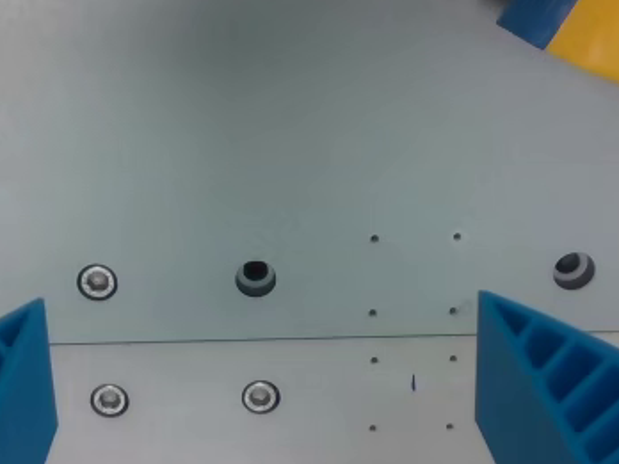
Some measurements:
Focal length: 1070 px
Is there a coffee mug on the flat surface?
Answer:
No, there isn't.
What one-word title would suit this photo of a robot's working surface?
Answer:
Workbench
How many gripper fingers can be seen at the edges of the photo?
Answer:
There are two gripper fingers.
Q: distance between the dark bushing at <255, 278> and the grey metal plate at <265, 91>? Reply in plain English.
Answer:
About 8.6 centimetres, straight-line.
